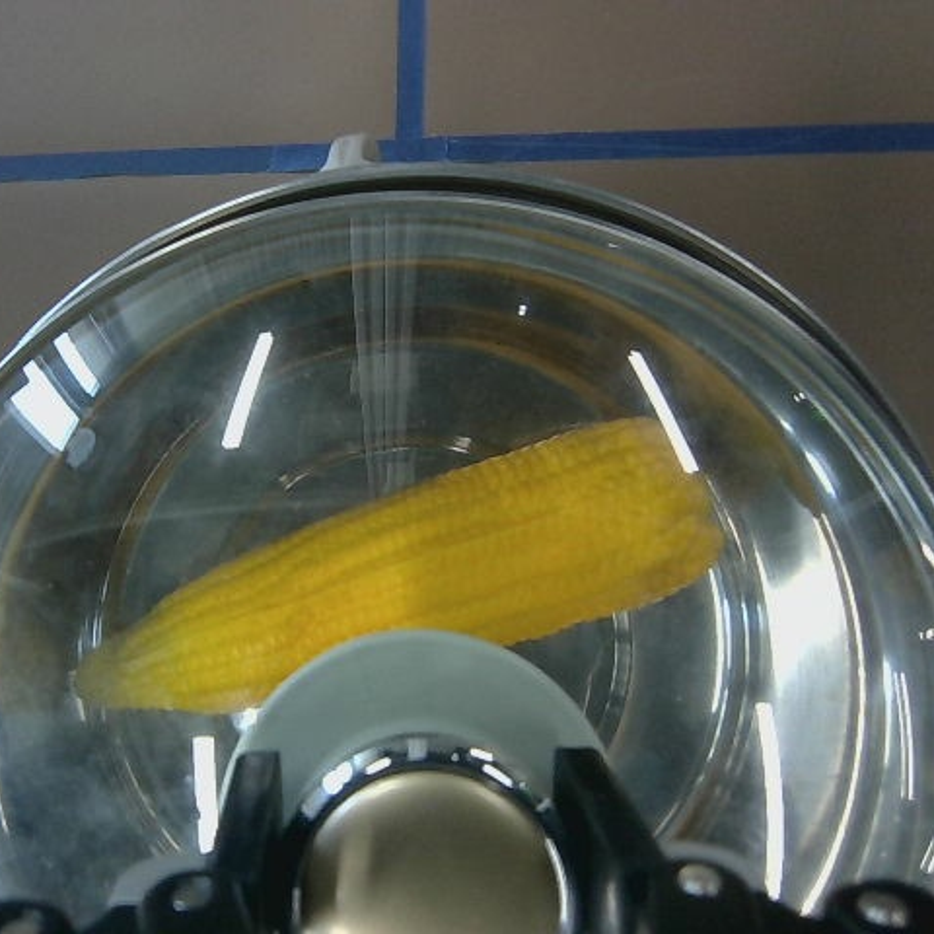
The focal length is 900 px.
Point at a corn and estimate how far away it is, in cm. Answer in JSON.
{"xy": [423, 565], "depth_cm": 23.0}
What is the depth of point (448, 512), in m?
0.232
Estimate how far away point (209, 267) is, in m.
0.206
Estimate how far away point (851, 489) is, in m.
0.197
